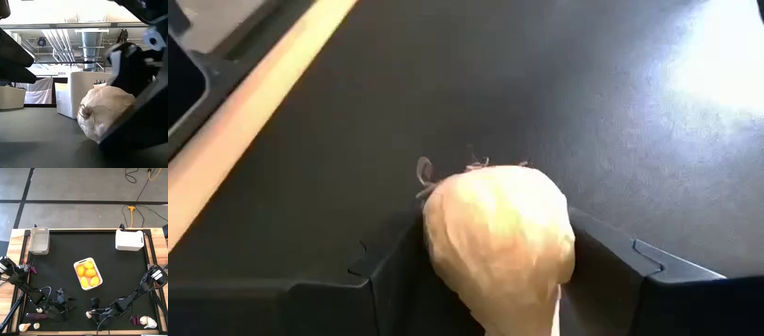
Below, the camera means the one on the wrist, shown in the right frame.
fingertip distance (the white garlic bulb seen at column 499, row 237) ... 3.1 cm.
